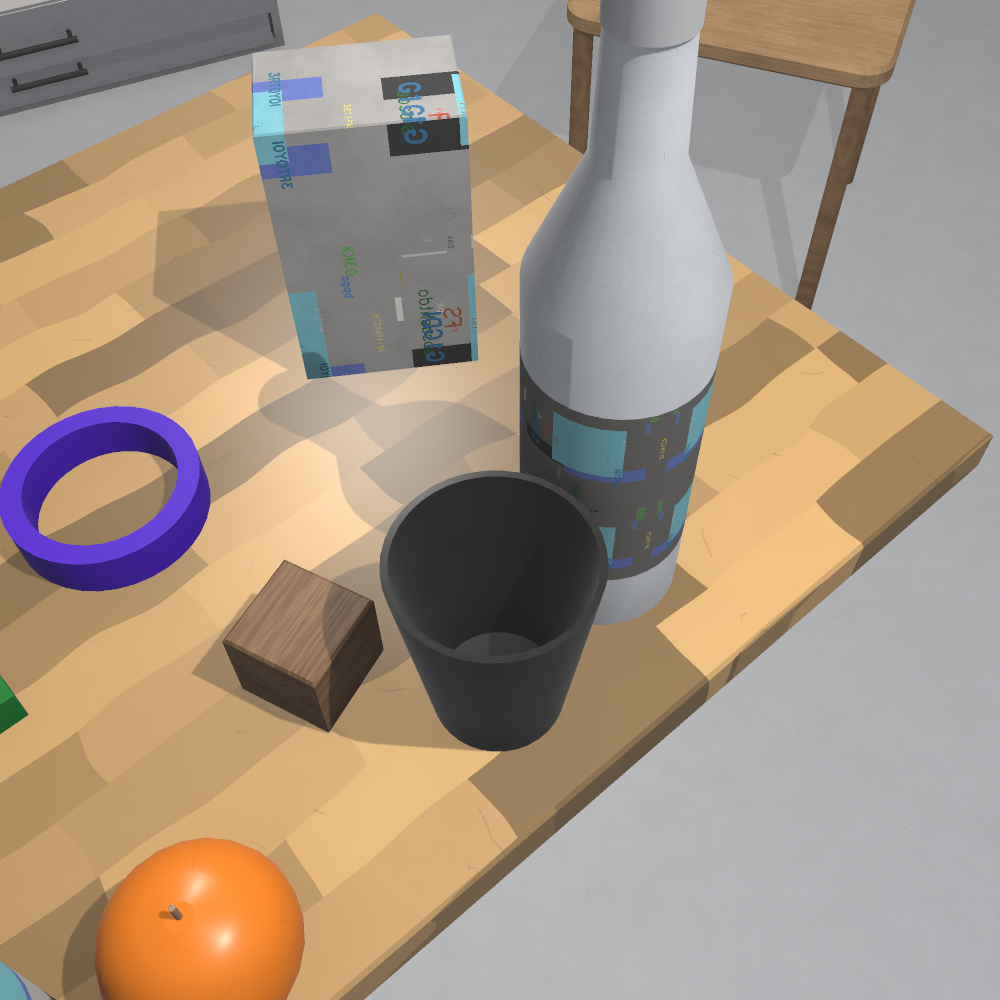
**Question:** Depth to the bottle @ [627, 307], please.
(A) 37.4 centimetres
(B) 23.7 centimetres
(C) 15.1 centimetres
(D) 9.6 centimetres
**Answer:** A

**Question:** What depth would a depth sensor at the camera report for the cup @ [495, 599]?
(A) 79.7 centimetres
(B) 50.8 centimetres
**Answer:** B

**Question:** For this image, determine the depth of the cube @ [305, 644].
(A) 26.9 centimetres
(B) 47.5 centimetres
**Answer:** B

